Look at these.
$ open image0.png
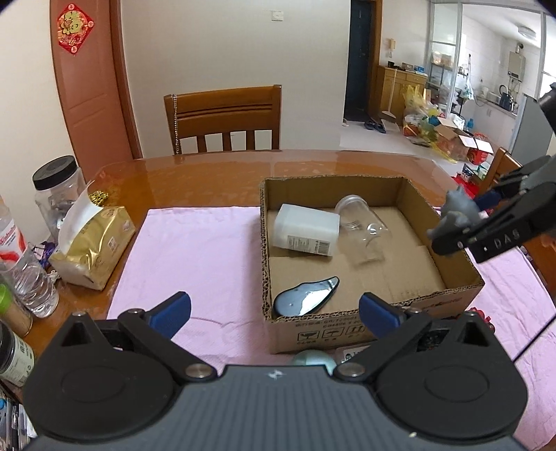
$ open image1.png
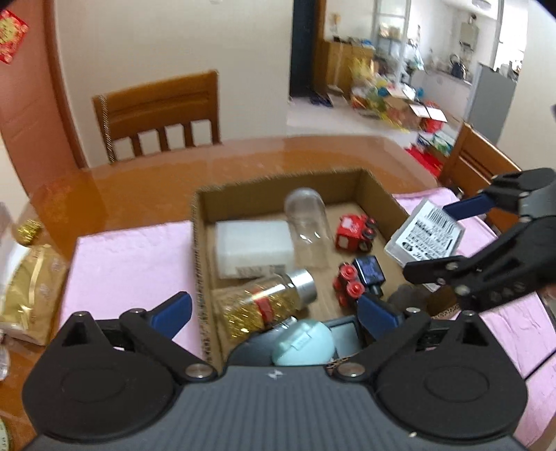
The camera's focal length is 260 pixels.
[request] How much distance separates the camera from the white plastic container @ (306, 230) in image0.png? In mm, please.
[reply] Approx. 323 millimeters
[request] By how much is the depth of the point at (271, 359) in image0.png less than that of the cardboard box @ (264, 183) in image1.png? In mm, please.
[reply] 89 millimeters
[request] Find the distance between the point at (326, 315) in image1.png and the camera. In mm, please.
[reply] Approx. 260 millimeters
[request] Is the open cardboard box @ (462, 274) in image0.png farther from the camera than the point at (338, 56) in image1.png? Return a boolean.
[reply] False
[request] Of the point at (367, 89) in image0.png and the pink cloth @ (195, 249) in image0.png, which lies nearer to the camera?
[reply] The pink cloth @ (195, 249) in image0.png
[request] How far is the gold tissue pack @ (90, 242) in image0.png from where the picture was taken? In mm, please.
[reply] Approx. 298 millimeters
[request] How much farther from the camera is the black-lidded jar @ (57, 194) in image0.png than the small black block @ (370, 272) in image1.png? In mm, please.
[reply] 45 millimeters
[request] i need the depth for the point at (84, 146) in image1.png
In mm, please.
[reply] Approx. 1653 millimeters
